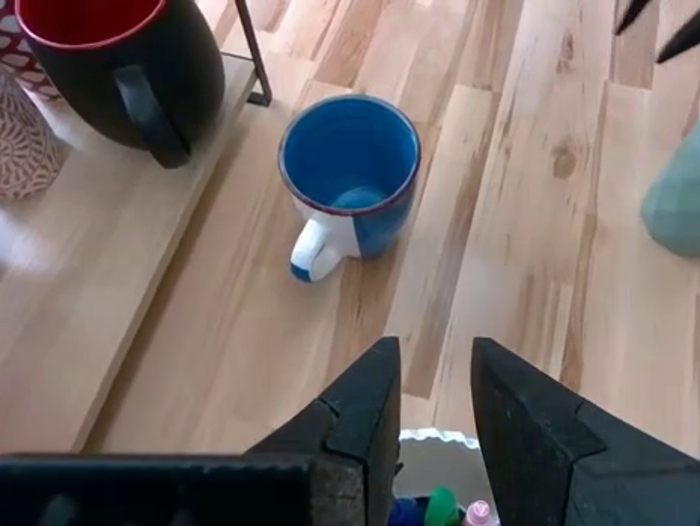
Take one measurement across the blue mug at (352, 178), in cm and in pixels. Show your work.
Actual size ≈ 10.6 cm
Opposite edges: (343, 97), (361, 256)
Size in the image = √((361 − 343)² + (256 − 97)²) = 160 px
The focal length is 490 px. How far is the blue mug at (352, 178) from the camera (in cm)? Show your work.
Depth = focal length × actual size / size in the image = 490 × 10.6 / 160 = 32.5 cm
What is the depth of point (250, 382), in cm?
35.0
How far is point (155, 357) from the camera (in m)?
0.35
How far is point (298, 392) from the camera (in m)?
0.35
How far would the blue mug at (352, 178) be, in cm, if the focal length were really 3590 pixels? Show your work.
Depth = focal length × actual size / size in the image = 3590 × 10.6 / 160 = 237.8 cm
